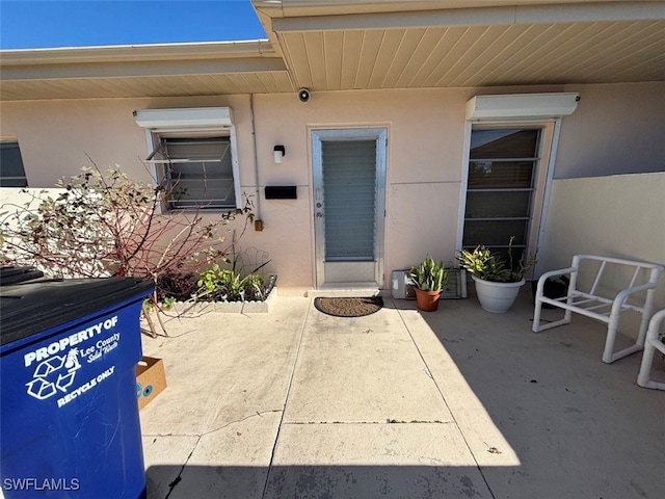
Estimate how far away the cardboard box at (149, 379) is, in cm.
186.6
